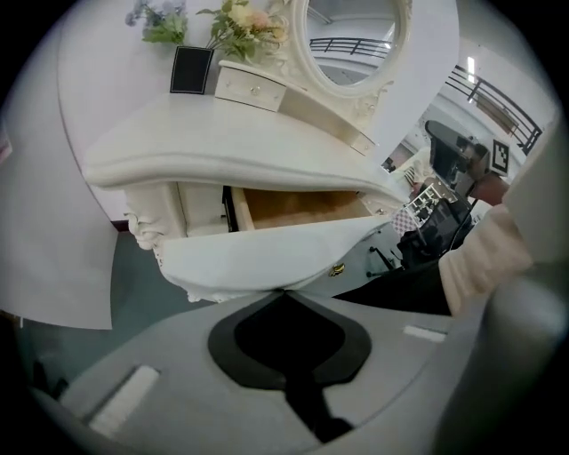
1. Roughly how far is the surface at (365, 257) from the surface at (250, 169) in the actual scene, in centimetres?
about 178.9 centimetres
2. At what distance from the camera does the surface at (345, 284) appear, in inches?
about 45.5 inches
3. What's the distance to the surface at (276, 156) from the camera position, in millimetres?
about 151 millimetres
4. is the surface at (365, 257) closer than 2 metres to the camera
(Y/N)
Y
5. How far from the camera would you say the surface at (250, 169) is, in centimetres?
about 12.0 centimetres
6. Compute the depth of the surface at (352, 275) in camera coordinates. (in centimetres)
about 125.4 centimetres
